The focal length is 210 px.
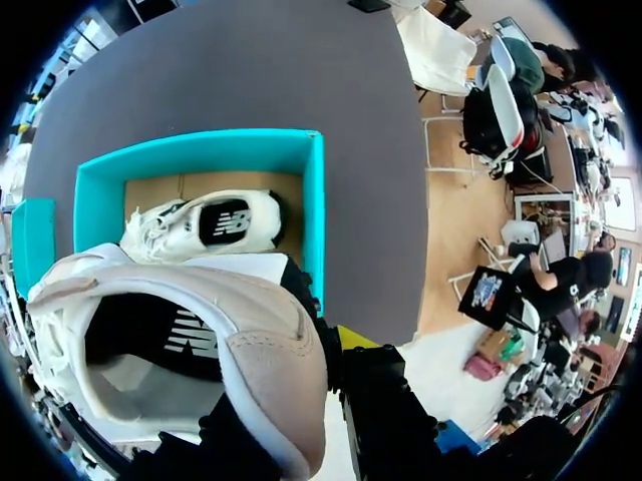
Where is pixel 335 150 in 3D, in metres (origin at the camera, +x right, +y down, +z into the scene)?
(0.028, -0.161, 0.335)

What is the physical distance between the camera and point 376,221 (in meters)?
0.357

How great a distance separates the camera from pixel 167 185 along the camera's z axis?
0.289 metres

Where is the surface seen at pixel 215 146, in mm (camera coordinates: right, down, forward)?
(-118, -112, 201)

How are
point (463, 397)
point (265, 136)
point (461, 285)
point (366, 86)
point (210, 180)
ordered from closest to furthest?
point (265, 136) → point (210, 180) → point (366, 86) → point (461, 285) → point (463, 397)

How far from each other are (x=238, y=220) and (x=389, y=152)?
0.942 ft

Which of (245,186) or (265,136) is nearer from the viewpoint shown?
(265,136)

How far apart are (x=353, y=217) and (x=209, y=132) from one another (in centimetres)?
25.5

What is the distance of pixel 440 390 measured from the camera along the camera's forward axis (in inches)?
54.77

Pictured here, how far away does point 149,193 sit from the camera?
284 mm

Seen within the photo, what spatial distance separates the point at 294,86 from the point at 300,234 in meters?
0.280

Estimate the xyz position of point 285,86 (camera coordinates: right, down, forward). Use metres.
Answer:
(-0.062, -0.295, 0.309)

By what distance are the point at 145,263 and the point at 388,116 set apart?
19.07 inches

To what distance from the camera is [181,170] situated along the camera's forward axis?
27.4 cm

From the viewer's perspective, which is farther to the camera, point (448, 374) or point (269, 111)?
point (448, 374)

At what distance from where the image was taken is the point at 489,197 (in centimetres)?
127.5

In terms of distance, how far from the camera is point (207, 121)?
0.294 metres

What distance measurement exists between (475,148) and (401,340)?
958 millimetres

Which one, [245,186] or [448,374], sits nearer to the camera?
[245,186]

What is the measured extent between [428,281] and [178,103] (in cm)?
147.4

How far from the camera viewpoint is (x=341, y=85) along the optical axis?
1.062 ft

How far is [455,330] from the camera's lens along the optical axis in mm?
1331

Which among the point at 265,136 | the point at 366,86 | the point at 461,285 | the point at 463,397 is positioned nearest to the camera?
the point at 265,136
